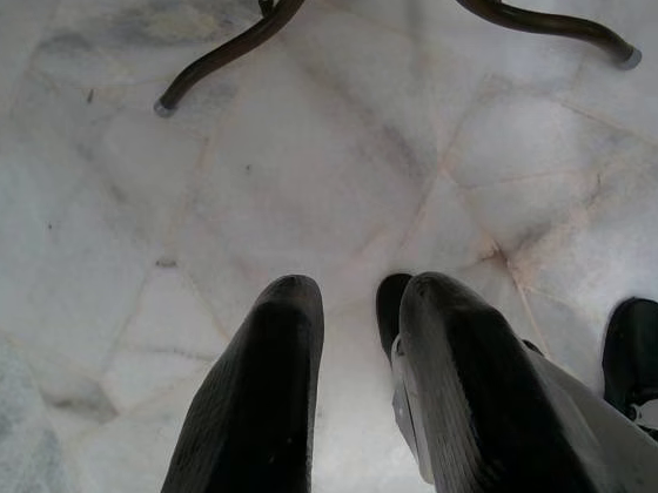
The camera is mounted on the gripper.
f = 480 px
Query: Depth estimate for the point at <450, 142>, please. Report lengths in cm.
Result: 63.5 centimetres
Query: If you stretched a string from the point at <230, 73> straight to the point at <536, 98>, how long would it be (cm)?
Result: 41.5 centimetres
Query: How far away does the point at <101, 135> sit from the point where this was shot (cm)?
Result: 69.7 centimetres
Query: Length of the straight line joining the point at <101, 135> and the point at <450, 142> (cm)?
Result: 49.6 centimetres
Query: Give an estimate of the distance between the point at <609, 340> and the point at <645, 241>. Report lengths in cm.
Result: 13.5 centimetres
